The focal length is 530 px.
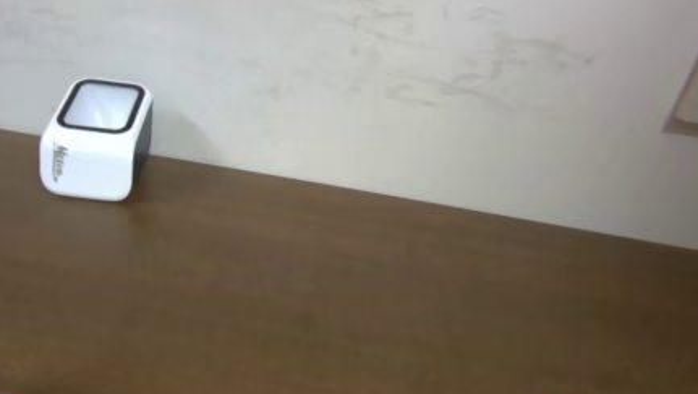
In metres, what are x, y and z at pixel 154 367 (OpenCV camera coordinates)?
(-0.125, 0.109, 0.319)

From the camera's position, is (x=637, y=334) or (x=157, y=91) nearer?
(x=637, y=334)

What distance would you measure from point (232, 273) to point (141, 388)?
0.471ft

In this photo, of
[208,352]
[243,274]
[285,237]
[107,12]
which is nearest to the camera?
[208,352]

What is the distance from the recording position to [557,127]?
23.71 inches

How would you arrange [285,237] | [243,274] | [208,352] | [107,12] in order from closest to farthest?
1. [208,352]
2. [243,274]
3. [285,237]
4. [107,12]

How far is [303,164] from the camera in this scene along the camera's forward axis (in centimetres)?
62.8

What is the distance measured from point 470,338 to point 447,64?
29.3cm

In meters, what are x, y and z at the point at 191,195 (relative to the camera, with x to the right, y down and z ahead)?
(-0.167, -0.002, 0.545)

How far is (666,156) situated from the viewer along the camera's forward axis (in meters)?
0.613

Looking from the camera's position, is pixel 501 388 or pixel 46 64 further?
pixel 46 64

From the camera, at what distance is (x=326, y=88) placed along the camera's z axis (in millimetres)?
591

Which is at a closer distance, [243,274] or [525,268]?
[243,274]

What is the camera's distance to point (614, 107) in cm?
59.2

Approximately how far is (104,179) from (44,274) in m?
0.135

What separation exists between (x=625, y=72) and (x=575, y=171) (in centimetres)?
11.0

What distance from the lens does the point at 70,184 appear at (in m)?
0.485

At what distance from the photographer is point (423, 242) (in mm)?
551

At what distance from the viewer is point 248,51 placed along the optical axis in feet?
1.889

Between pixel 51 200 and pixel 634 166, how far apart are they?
615mm

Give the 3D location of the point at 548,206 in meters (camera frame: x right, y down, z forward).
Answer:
(0.227, 0.013, 0.642)

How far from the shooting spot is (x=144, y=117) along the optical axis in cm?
52.1

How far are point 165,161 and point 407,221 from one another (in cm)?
29.3
